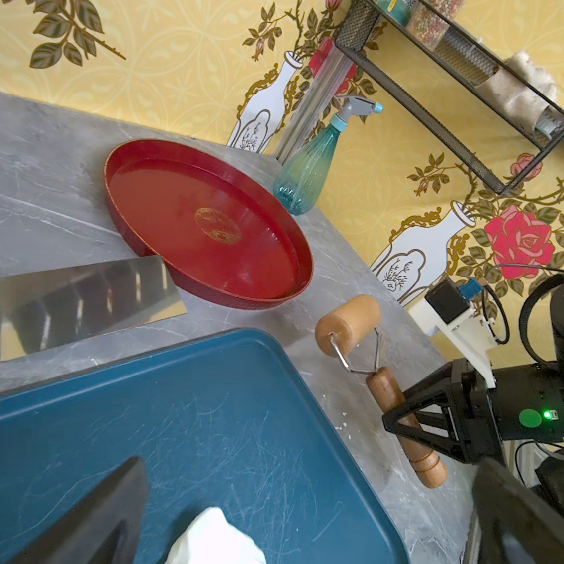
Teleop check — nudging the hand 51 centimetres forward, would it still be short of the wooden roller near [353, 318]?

no

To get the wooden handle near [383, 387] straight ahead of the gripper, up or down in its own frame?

down

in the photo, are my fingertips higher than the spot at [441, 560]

yes

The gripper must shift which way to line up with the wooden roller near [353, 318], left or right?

right

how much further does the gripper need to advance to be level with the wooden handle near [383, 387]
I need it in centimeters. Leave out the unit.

19.6

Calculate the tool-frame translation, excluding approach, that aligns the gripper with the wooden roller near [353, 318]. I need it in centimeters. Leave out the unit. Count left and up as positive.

-5.3, -10.1

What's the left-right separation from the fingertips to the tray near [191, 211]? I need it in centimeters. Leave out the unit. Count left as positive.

15.9

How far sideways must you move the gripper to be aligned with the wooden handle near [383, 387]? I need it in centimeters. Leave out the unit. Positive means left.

-8.0

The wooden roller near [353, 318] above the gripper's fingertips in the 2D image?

yes

